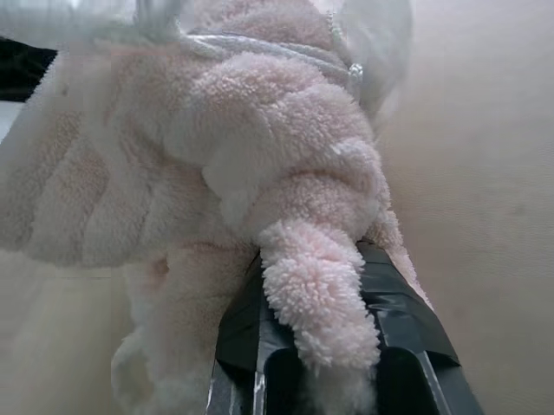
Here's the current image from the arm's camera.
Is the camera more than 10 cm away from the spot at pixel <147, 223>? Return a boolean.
False
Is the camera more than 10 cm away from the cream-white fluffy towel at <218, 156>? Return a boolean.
False
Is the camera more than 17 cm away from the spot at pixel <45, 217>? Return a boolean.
False
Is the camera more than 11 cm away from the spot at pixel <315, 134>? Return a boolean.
False
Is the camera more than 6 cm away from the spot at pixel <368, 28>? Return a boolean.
True
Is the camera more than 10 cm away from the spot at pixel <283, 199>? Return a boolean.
False
